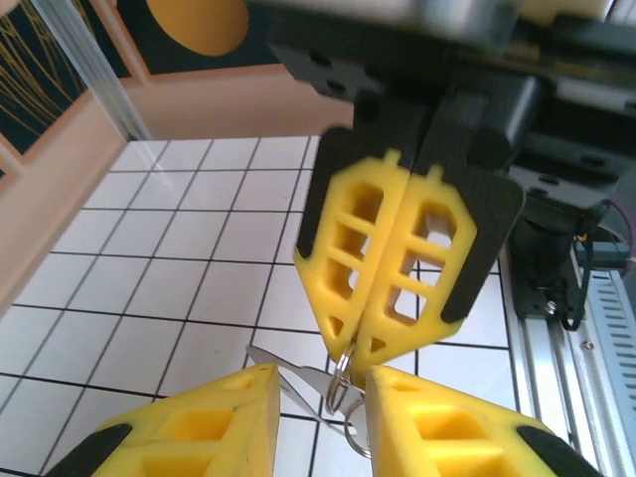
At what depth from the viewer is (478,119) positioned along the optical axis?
0.090 meters

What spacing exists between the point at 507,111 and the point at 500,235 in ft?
0.092

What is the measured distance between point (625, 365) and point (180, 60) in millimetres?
818

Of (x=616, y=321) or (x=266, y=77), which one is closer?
(x=616, y=321)

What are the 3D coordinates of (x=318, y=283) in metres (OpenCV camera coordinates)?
(0.001, 0.013, 0.116)

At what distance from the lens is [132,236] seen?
648mm

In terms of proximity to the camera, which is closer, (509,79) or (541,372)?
(509,79)

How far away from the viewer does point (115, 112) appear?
832 millimetres

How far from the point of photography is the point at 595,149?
10.3cm

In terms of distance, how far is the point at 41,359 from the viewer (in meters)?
0.525

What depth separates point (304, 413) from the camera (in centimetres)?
42.6

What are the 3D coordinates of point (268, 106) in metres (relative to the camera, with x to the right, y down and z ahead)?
(-0.094, -0.265, 0.777)

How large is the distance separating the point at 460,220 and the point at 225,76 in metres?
0.751

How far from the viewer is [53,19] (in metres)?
0.684

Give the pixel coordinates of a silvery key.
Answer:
[314,379]

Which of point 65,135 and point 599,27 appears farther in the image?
point 65,135

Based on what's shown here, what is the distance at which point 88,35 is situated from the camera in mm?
720

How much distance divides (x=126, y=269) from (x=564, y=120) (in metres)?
0.618
